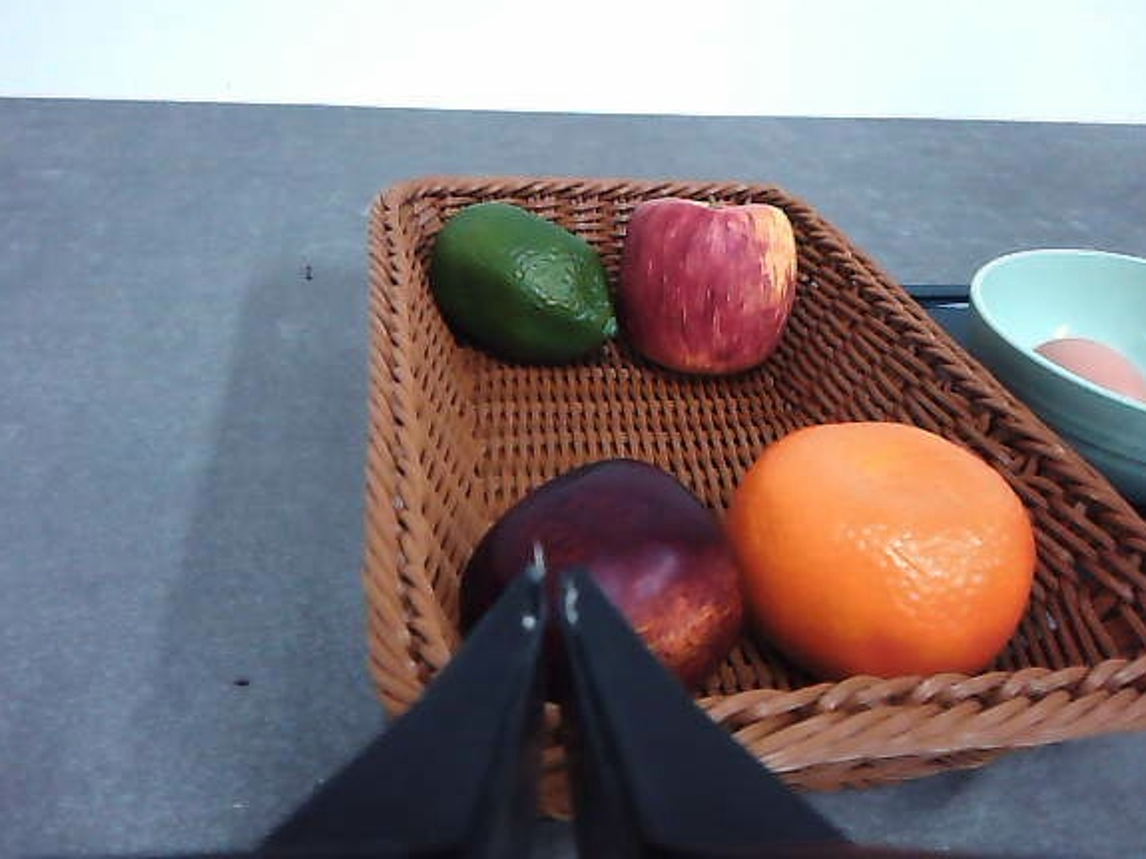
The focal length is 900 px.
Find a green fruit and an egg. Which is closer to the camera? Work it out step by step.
Green fruit: at (517, 282), depth ≈ 34.9 cm
Egg: at (1075, 351), depth ≈ 38.5 cm
Comparison: 34.9 < 38.5
Closer to the camera: green fruit
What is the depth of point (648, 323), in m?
0.35
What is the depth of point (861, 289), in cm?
35.2
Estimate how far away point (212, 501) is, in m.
0.31
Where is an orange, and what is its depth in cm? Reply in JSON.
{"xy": [883, 545], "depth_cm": 21.7}
